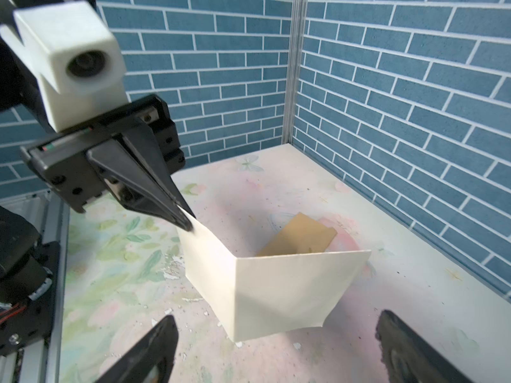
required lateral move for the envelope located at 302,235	right
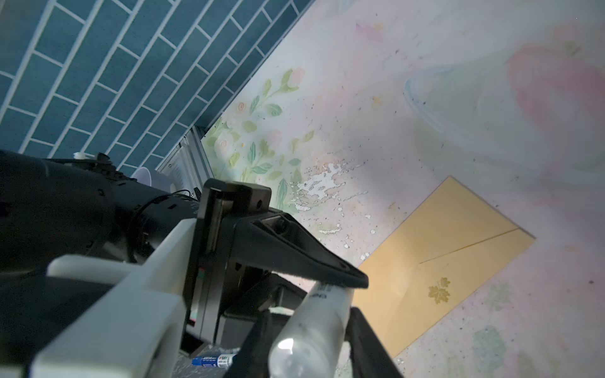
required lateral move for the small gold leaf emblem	right
